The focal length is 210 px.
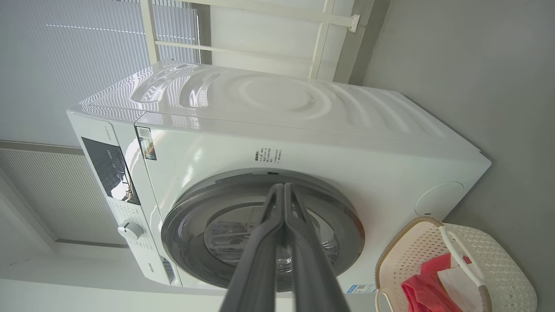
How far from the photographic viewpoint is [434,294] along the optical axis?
0.396m

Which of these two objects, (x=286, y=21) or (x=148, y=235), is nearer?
(x=148, y=235)

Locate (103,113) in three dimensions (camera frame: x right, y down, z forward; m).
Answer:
(-0.309, -0.104, 0.375)

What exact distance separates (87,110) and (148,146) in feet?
0.413

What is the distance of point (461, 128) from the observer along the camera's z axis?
518 mm

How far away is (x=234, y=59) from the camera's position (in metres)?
1.209

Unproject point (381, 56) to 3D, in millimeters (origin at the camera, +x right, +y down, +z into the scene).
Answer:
(468, -512, 926)

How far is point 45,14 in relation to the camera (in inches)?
39.18

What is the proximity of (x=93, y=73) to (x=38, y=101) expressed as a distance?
453 mm

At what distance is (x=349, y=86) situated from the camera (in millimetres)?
730

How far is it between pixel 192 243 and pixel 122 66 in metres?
1.194

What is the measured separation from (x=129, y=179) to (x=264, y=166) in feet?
0.924

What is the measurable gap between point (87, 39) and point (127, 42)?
0.215 meters

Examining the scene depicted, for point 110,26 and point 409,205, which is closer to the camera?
point 409,205

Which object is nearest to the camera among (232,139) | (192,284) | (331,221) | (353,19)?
(232,139)

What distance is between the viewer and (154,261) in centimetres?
62.7

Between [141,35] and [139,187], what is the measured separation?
1.062 meters

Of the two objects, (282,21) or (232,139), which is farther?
(282,21)

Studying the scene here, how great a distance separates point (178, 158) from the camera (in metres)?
0.400

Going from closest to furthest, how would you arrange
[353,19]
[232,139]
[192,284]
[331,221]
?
[232,139] < [331,221] < [192,284] < [353,19]

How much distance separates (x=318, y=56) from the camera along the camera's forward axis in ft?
3.714

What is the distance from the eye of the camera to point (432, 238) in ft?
1.617

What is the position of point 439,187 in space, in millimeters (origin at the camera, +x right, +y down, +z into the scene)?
(351, 35, 448)
